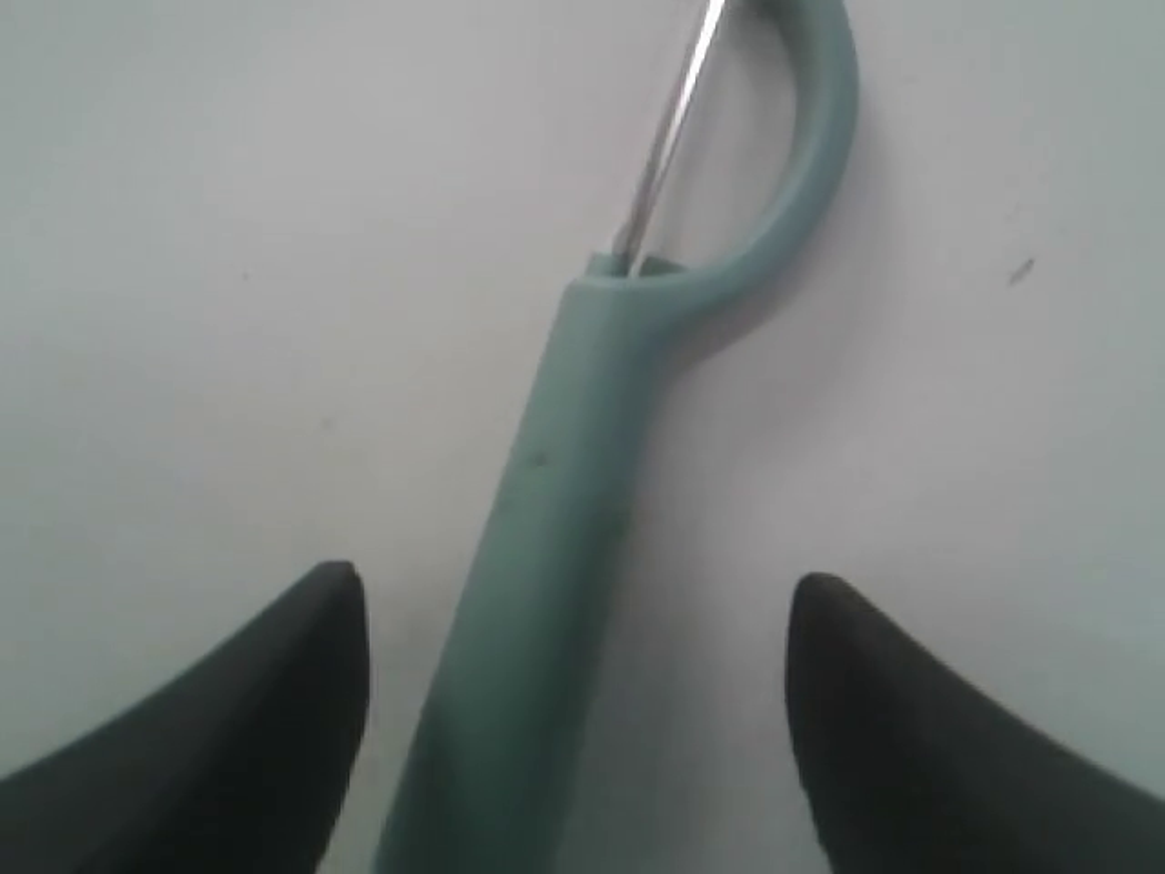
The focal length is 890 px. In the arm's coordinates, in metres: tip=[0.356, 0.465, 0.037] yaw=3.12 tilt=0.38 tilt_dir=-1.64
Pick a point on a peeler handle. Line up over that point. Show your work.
Peeler handle: pixel (486, 769)
Going straight down, the gripper lands at: (577, 635)
Error right in the image: about -0.012 m
Error up in the image: about -0.016 m
Image right, in the arm's axes = (cos(yaw), sin(yaw)) = (cos(3.12), sin(3.12)) = (-1.000, 0.022)
Image up, in the arm's axes = (-sin(yaw), cos(yaw)) = (-0.022, -1.000)
Move = error right * image right + error up * image up = -0.012 * (-1.000, 0.022) + (-0.016) * (-0.022, -1.000) = (0.012, 0.016) m
New position = tip + move = (0.356, 0.465) + (0.012, 0.016) = (0.368, 0.481) m
Length of the move = sqrt(0.012^2 + 0.016^2) = 0.02000 m
Lined up already (within 0.02 m)? 0.02000 >= 0.02, so no
